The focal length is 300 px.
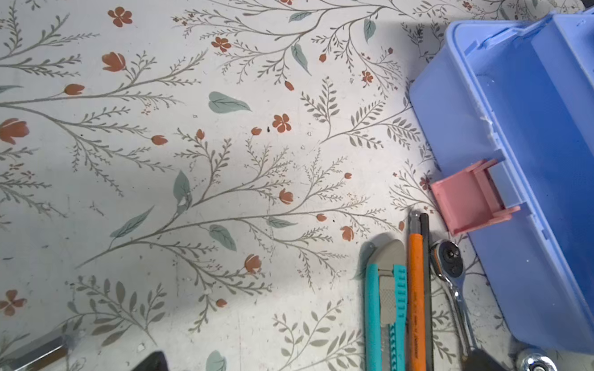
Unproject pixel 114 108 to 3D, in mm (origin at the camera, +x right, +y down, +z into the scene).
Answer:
(-125, -50, 220)

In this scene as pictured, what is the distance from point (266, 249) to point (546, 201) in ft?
1.01

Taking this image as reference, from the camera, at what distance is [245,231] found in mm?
215

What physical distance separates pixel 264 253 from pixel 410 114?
197 mm

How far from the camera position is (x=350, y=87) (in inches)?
11.32

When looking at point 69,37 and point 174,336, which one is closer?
point 174,336

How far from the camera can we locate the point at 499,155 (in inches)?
8.61

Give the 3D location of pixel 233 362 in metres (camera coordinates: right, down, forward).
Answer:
(-0.039, 0.103, 0.186)

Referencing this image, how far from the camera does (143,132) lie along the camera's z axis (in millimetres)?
220

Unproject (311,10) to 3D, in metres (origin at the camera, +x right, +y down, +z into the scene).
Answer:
(0.017, -0.163, 0.307)

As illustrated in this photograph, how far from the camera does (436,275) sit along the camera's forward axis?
245 mm

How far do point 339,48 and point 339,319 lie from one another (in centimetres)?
23.4

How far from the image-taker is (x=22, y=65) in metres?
0.21

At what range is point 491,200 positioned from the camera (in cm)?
22.7

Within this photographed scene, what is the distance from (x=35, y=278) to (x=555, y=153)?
44.2 centimetres

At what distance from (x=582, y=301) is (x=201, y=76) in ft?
1.03

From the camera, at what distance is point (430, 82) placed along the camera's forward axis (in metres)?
0.27

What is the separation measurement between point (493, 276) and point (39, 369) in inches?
12.48

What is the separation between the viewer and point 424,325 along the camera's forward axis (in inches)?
8.47

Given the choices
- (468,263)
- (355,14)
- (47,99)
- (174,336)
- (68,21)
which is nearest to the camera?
(174,336)

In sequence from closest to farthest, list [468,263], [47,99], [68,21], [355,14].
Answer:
[47,99], [68,21], [468,263], [355,14]

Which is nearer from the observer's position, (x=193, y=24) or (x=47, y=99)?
(x=47, y=99)

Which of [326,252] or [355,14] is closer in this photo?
[326,252]
